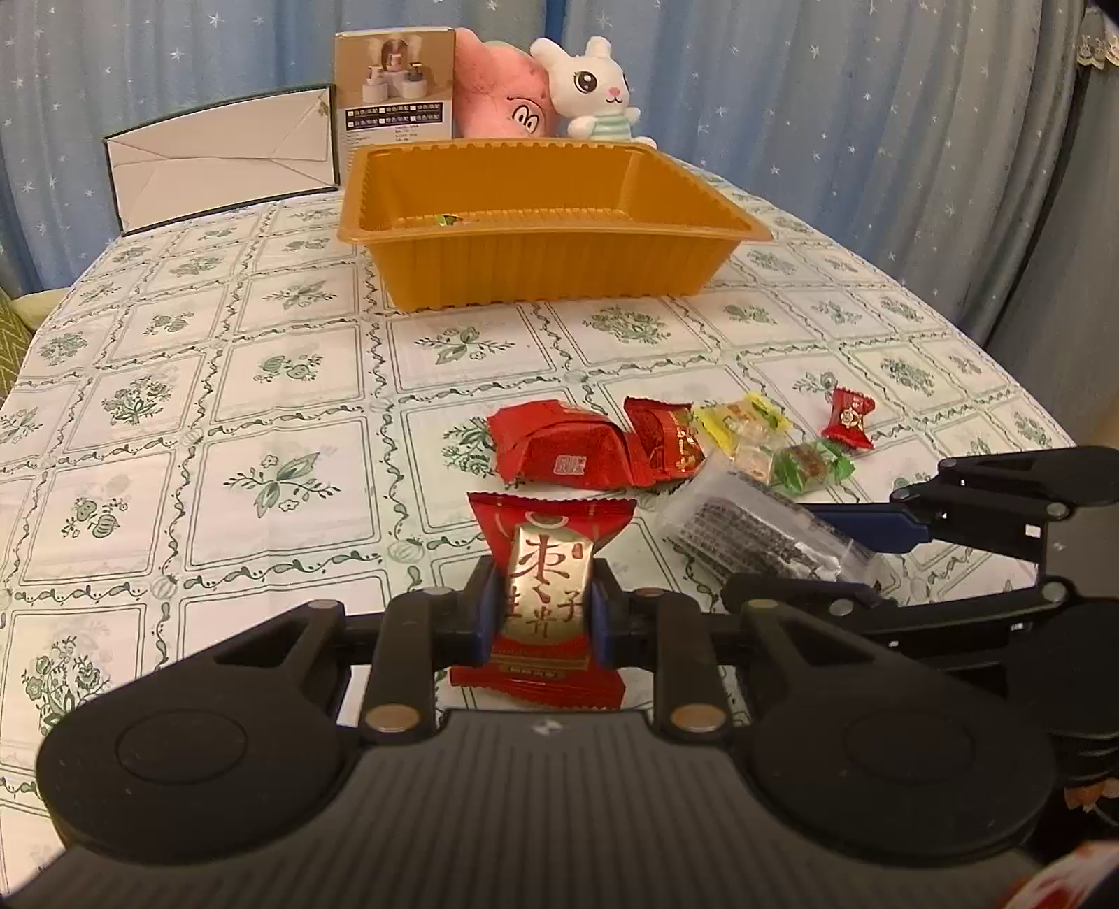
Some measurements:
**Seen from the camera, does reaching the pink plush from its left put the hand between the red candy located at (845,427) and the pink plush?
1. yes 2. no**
2.

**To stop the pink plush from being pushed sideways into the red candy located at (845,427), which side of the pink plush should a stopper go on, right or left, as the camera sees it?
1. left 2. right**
2.

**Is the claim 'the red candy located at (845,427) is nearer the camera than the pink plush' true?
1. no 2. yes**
2.

